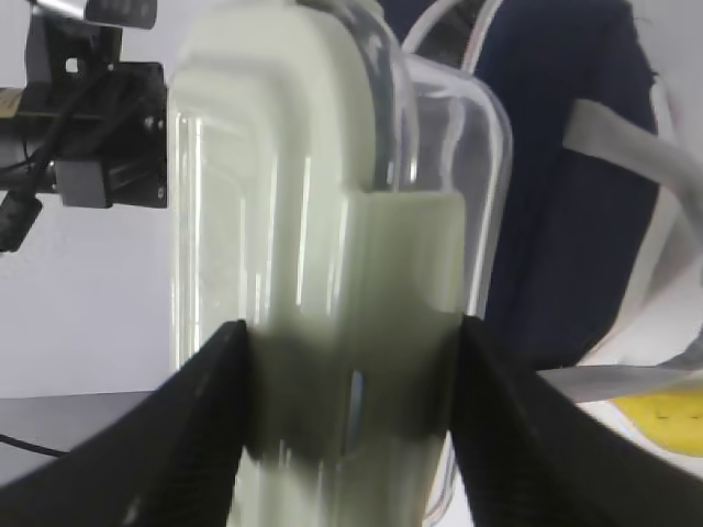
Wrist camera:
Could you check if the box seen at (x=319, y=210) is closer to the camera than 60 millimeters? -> Nope.
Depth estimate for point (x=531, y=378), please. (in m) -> About 0.091 meters.
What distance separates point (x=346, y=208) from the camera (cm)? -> 8.5 centimeters from the camera.
